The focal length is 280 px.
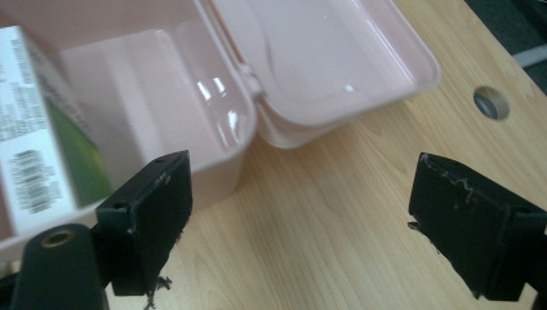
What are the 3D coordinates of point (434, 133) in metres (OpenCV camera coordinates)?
(0.185, -0.024, 0.321)

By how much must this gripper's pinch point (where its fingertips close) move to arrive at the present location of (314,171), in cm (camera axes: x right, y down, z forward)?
(3.2, 1.0, 17.0)

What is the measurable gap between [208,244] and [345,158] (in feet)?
0.521

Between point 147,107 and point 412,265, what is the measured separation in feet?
0.977

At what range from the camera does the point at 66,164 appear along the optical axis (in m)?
0.159

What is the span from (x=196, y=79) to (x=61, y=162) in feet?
0.541

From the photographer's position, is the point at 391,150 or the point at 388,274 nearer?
the point at 388,274

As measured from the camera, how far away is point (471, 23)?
1.301ft

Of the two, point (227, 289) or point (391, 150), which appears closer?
point (227, 289)

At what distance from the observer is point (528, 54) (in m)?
1.229

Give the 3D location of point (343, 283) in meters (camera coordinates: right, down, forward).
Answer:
(0.063, 0.115, 0.250)

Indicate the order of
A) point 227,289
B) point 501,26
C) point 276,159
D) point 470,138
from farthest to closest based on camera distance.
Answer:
1. point 501,26
2. point 470,138
3. point 276,159
4. point 227,289

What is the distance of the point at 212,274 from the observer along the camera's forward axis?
23.6 centimetres

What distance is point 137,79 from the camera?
0.285 meters

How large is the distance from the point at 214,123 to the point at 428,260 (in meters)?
0.248

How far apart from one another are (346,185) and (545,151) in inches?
10.39

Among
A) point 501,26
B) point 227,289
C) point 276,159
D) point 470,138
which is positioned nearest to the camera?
point 227,289

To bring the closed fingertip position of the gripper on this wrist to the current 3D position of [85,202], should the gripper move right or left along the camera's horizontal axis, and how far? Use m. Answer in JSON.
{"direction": "left", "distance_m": 0.118}

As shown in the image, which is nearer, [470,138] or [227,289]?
[227,289]

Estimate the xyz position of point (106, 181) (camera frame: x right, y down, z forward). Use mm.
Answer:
(-139, 22, 233)

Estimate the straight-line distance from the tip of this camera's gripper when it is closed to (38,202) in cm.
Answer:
13.9

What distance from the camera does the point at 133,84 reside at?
0.927ft

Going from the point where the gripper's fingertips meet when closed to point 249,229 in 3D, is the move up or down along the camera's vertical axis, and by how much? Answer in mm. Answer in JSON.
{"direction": "down", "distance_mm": 61}

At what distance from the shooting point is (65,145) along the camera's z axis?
17.1 centimetres

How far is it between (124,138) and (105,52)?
10.2 centimetres

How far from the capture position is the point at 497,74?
0.371 m

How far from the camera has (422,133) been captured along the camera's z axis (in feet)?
1.045
